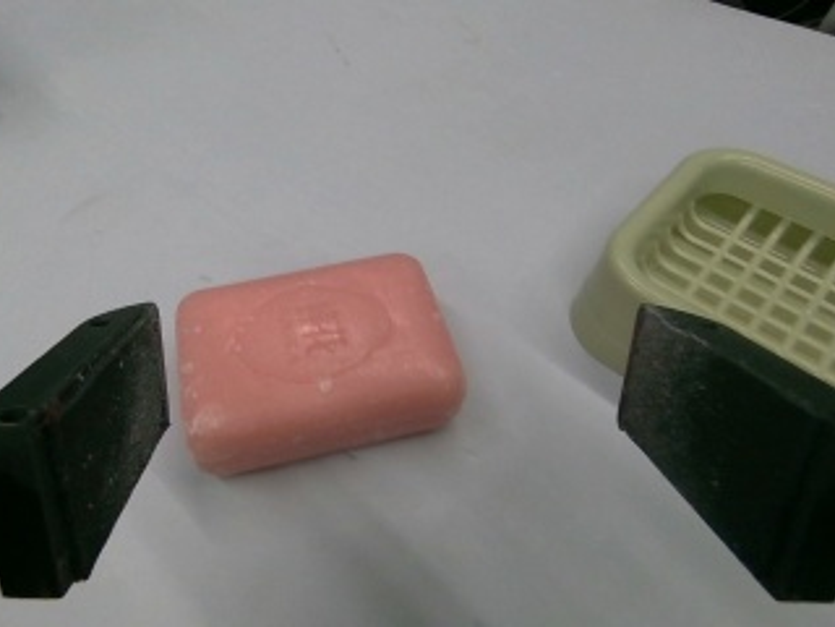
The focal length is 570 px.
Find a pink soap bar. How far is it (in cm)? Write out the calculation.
Pixel: (322, 369)
Opposite edges: (184, 389), (446, 333)
Size in pixels = √((446 − 184)² + (389 − 333)²) = 268 px
Real size ≈ 7.3 cm
Distance from the camera = focal length × real size / size in pixels = 570 × 7.3 / 268 = 15.5 cm
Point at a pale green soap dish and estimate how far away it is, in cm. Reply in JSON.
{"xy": [752, 246], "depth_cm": 18.9}
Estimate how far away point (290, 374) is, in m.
0.151
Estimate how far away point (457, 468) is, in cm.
16.3
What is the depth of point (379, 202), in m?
0.231
